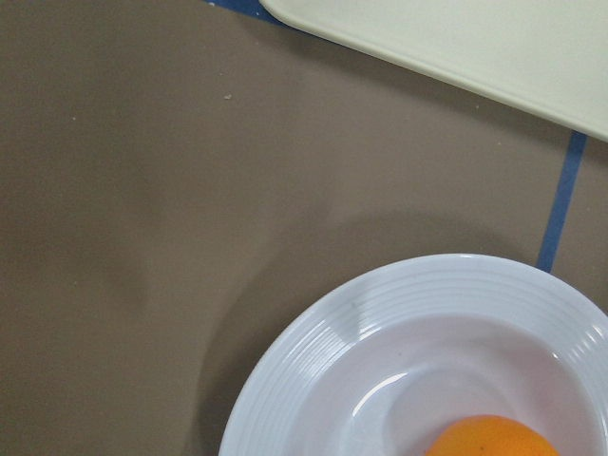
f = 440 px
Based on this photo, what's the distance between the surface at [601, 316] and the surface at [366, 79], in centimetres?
16.6 cm
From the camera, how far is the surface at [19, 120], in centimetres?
20.8 cm
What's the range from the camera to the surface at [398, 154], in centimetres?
23.3 cm
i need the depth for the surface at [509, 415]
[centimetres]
23.7 cm
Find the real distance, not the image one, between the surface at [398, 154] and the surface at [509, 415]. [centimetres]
15.2 cm
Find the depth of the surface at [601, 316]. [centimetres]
21.4 cm
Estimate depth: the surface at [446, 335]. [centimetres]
21.3 cm
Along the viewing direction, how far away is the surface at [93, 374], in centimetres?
21.9 cm
